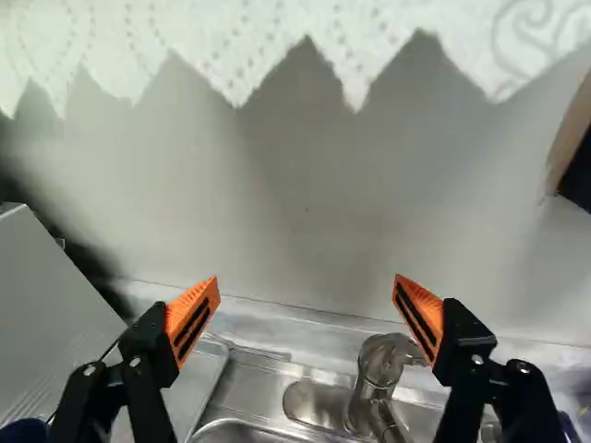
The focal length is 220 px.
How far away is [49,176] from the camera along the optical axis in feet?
1.143

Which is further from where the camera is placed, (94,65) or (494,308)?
(494,308)

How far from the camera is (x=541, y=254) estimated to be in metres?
0.249

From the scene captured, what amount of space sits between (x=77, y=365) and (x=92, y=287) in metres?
0.133

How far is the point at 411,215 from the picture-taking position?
25.6cm

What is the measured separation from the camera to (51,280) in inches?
12.73

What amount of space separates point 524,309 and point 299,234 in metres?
0.330

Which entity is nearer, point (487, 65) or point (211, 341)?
point (487, 65)

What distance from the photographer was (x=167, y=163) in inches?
11.27

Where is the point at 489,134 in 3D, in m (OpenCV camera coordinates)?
(0.167, -0.087, 0.195)

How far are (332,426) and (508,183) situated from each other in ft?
1.302

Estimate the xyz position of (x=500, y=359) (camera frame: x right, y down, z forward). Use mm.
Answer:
(289, 188, 317)

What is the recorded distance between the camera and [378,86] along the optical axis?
0.193 meters

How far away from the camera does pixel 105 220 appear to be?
380 mm

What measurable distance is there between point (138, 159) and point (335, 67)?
0.888ft

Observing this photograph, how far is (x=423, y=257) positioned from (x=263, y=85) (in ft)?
0.891

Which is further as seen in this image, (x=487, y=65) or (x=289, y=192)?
(x=289, y=192)

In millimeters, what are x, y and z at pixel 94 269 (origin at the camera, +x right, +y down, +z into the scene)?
(-466, 84, 487)

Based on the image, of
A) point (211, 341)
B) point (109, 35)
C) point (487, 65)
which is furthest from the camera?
point (211, 341)

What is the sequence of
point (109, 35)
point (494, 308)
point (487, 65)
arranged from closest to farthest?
point (487, 65) → point (109, 35) → point (494, 308)

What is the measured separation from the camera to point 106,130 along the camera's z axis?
27.7cm

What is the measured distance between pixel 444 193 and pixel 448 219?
0.034m

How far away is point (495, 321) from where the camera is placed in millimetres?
325
